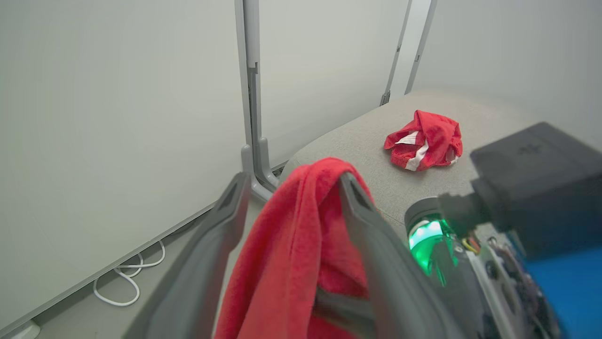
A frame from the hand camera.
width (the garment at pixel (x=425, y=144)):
7.2 in
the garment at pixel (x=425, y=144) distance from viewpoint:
18.1 in
